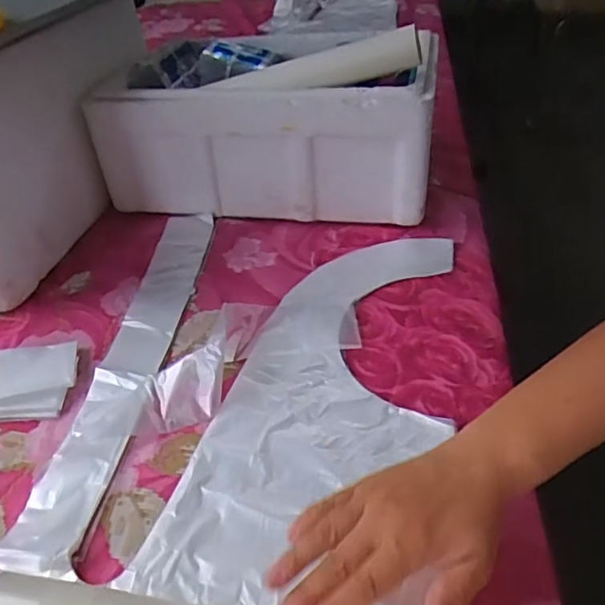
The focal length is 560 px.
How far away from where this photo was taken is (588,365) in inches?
13.75

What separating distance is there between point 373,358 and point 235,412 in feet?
0.431

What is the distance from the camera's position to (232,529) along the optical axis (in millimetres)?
383

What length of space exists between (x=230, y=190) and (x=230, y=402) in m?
0.279

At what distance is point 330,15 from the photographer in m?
1.447

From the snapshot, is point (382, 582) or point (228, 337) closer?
point (382, 582)

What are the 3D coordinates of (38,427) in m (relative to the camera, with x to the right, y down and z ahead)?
(-0.222, 0.105, 0.460)

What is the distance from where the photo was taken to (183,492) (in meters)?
0.405

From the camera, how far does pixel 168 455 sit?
0.434 metres

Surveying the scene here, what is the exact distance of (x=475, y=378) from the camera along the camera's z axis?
0.477m

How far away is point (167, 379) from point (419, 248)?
1.008 feet

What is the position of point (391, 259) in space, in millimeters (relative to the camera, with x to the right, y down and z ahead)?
(95, -47, 603)

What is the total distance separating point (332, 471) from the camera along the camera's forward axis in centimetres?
41.4

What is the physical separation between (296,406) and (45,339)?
0.264m

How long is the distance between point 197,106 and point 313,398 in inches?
13.13

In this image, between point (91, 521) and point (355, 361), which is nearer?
point (91, 521)

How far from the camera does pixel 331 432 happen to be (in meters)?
0.438

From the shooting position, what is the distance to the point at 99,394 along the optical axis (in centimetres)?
47.9

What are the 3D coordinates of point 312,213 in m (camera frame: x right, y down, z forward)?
(0.012, -0.104, 0.648)

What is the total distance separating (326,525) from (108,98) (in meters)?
0.508

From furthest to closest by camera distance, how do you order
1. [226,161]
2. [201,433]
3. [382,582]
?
[226,161] > [201,433] > [382,582]

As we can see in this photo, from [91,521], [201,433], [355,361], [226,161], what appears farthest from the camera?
[226,161]

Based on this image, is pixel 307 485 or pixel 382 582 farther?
pixel 307 485
